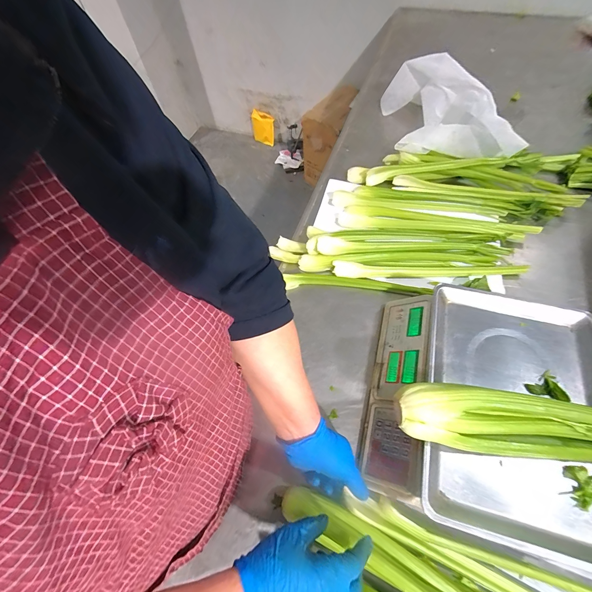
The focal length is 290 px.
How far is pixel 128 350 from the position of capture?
165mm

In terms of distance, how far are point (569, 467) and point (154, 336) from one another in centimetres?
51.6

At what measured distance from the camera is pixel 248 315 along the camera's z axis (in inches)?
12.75

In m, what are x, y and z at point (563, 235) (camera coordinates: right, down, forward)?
(0.619, -0.140, 0.673)

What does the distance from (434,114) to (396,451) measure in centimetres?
87.9

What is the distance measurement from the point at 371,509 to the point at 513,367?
0.30 m

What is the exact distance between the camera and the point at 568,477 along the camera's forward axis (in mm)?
371

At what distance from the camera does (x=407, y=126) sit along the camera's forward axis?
0.87 m

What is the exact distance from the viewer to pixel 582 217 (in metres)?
0.70

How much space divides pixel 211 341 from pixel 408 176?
0.72 metres

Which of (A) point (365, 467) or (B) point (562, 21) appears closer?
(A) point (365, 467)

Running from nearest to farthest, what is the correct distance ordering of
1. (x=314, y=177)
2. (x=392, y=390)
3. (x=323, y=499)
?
(x=323, y=499) → (x=392, y=390) → (x=314, y=177)

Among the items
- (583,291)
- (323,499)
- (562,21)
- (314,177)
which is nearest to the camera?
(323,499)

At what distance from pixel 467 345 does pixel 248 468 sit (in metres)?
0.40

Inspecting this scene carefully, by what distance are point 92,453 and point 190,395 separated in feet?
0.21

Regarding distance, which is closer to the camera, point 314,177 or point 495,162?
point 495,162

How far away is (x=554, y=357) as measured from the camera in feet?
1.46

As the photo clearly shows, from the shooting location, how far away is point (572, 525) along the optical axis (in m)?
0.35

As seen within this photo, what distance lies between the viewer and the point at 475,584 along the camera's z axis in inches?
15.50

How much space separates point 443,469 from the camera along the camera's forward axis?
383 millimetres

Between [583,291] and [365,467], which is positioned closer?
[365,467]

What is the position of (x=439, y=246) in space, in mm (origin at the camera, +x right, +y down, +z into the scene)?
(314, -109, 638)

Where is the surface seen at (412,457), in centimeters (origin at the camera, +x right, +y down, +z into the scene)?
(16.6, 23.0, 41.4)
